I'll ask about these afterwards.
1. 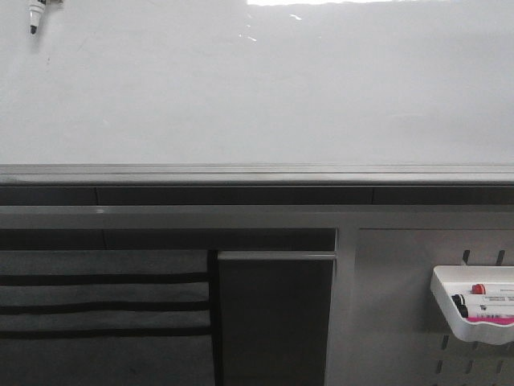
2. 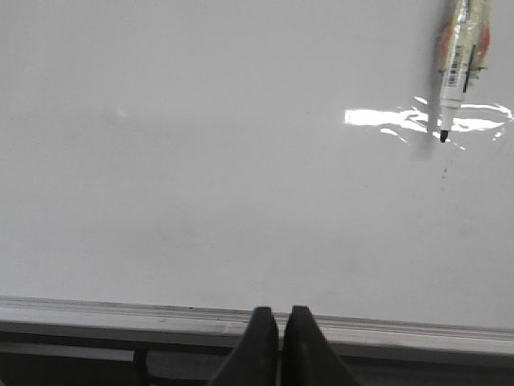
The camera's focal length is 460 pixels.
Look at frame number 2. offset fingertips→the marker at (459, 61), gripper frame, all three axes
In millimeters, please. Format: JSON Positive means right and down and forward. {"right_mm": 106, "down_mm": -56, "forward_mm": 187}
